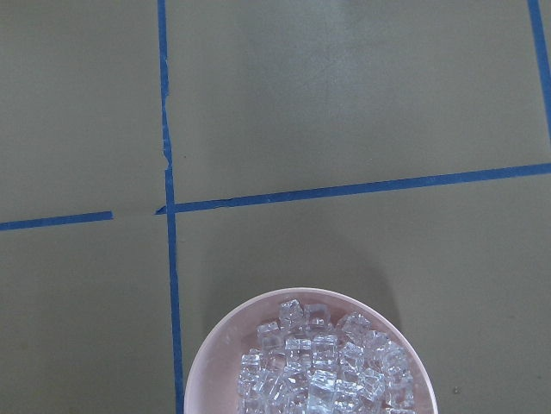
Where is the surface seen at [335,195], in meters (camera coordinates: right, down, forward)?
(0.063, -0.011, 0.425)

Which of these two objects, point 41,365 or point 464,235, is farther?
point 41,365

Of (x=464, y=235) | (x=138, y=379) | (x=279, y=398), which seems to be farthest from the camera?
(x=138, y=379)

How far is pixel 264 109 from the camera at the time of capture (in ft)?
1.465

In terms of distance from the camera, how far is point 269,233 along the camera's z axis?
17.05 inches

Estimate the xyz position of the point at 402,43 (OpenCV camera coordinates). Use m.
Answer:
(0.135, -0.174, 0.427)

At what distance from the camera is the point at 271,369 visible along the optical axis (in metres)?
0.381

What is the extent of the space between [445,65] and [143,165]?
35.1 centimetres

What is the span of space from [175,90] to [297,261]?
0.245 metres

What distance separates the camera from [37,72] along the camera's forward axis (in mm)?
503

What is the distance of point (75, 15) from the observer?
501 millimetres

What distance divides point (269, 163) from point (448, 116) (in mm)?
194

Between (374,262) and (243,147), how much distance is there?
18.9 centimetres

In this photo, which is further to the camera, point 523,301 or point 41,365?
point 41,365

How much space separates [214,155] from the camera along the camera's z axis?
45.2 centimetres

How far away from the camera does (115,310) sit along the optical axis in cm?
45.6

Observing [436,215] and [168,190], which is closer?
[436,215]

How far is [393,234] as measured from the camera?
41.1 cm

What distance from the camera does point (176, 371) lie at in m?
0.437

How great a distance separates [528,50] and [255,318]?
1.262 ft

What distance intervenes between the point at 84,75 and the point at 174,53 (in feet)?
0.388

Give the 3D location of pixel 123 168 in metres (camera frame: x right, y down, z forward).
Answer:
(-0.181, -0.044, 0.470)

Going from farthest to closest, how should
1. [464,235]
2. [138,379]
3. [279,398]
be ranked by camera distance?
[138,379], [464,235], [279,398]
